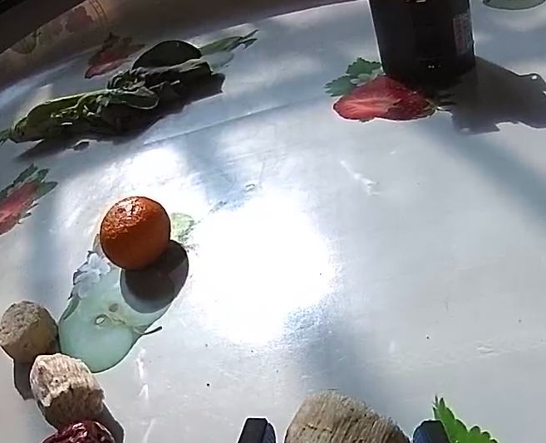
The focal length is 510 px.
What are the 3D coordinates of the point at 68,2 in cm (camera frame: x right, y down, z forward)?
(-51.7, -55.7, 112.3)

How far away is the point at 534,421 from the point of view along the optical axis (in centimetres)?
11.7

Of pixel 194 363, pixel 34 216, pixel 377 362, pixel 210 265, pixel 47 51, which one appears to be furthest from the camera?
pixel 47 51

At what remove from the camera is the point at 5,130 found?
0.498m

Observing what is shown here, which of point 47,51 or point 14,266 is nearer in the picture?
point 14,266

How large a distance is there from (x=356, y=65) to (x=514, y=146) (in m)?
0.139

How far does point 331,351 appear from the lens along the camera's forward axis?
0.522 ft

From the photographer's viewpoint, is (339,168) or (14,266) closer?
(339,168)

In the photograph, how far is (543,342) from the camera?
0.135 metres

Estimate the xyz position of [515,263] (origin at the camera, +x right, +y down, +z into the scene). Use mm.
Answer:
(83, 13, 161)

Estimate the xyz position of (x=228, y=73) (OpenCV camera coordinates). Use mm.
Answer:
(-35, -112, 372)

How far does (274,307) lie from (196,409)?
4.6cm

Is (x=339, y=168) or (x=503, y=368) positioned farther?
(x=339, y=168)

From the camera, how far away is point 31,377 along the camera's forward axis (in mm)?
163

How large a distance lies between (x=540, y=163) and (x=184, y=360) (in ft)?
0.546

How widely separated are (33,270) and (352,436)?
0.216 m

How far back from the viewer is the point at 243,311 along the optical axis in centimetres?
18.4

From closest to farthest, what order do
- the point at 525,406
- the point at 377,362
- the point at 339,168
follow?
1. the point at 525,406
2. the point at 377,362
3. the point at 339,168

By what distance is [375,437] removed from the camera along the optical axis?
102 millimetres

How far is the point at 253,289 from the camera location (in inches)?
7.53

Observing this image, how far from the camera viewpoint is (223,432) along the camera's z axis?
14.8 centimetres

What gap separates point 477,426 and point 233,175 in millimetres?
173

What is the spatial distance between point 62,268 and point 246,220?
10.2 cm
